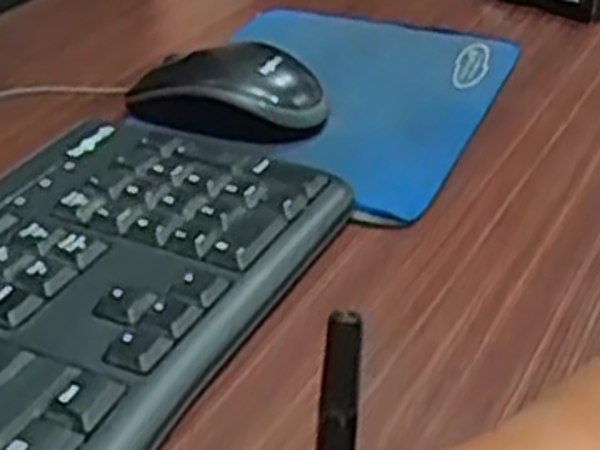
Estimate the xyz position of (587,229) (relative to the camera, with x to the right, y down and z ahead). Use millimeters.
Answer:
(129, 3, 463)

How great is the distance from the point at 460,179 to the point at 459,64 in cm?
11.5

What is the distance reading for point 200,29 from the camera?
2.566ft

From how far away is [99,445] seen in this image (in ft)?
1.184

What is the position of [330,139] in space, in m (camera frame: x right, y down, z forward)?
(0.016, -0.044, 0.537)

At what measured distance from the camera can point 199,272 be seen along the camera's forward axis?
1.394 feet

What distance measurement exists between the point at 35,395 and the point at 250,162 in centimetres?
15.3

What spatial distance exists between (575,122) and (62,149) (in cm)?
25.7

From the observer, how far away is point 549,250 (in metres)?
0.453

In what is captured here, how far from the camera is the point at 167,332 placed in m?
0.398

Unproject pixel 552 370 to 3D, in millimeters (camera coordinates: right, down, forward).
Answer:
(95, 55, 395)

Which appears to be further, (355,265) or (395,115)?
(395,115)

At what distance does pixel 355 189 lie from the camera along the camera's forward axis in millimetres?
496

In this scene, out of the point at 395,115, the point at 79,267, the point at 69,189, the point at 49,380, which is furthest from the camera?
the point at 395,115

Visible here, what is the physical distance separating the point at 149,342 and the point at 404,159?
182 mm

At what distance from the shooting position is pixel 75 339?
1.302 ft

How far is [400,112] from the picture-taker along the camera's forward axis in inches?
21.78

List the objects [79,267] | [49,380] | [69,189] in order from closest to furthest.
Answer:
1. [49,380]
2. [79,267]
3. [69,189]

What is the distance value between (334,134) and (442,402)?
0.196 meters

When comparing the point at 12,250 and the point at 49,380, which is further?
the point at 12,250

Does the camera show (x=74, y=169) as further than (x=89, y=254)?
Yes

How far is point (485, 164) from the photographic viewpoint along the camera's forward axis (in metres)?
0.524

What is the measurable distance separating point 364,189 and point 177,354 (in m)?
0.140
